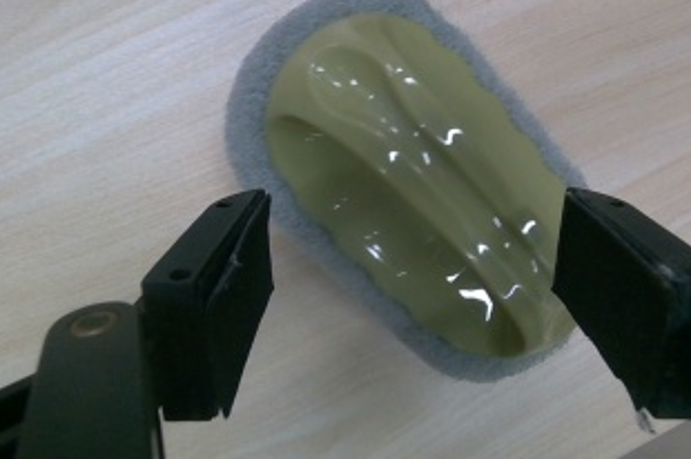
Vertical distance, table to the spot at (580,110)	0 millimeters.
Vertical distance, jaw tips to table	57 millimeters.
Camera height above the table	165 millimeters.
